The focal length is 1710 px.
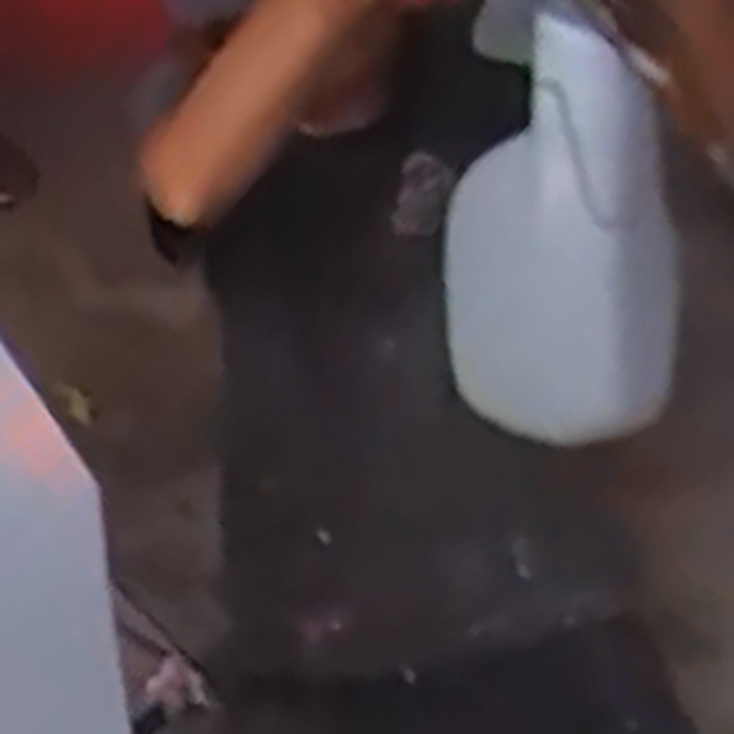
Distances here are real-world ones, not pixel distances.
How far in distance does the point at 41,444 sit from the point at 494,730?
0.721 metres

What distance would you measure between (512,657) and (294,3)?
23.20 inches

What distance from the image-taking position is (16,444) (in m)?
0.937

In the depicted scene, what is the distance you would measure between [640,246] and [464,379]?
230 mm

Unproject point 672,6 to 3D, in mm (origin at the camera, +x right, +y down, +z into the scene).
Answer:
(209, -248, 1215)

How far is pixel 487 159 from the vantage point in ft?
4.166

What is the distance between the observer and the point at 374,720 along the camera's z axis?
1586mm

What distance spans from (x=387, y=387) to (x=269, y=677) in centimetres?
34.1

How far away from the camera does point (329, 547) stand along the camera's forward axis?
160.6cm

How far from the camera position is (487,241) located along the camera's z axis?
4.264 feet

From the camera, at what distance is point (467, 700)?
153.4 cm

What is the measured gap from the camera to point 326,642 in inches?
63.06

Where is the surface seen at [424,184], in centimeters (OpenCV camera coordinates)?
(4.9, -15.8, 150.5)

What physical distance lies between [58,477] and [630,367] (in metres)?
0.478

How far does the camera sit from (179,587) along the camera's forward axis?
185.6 cm

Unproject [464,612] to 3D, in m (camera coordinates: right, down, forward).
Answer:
(0.085, 0.215, 1.498)

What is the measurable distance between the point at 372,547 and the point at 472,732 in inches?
7.44

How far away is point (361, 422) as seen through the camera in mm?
1567
